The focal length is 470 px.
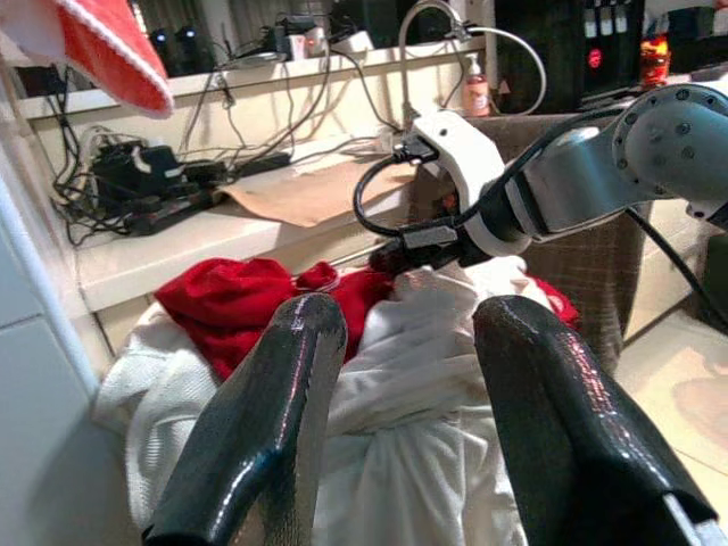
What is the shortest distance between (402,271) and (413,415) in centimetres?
10.8

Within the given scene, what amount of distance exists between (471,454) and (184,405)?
21.7cm

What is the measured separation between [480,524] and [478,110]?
121.0cm

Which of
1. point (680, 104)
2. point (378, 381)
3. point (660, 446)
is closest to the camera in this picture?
point (660, 446)

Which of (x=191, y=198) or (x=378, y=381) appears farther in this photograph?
(x=191, y=198)

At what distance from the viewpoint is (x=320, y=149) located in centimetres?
121.0

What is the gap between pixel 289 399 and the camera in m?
0.064

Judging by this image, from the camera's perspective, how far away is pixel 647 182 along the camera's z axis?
0.798 ft

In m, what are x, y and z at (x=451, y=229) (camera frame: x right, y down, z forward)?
(0.057, -0.032, 0.317)

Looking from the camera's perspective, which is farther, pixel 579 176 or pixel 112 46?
pixel 112 46

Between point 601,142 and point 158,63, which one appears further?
point 158,63

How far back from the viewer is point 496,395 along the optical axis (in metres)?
0.090

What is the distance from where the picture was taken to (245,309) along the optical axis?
1.239ft

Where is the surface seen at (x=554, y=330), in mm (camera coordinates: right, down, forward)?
(31, 9, 77)

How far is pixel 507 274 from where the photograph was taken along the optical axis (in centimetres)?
41.0

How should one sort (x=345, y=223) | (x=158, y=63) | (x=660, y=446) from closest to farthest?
(x=660, y=446) → (x=158, y=63) → (x=345, y=223)

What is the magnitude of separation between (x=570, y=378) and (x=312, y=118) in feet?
4.033

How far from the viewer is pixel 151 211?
0.762m

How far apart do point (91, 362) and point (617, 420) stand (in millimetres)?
426

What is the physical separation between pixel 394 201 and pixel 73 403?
0.539 m

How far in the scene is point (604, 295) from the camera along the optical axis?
0.535 meters

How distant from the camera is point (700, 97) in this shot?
0.707 feet

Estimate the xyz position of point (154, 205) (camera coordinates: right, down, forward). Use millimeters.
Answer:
(-355, -117, 763)
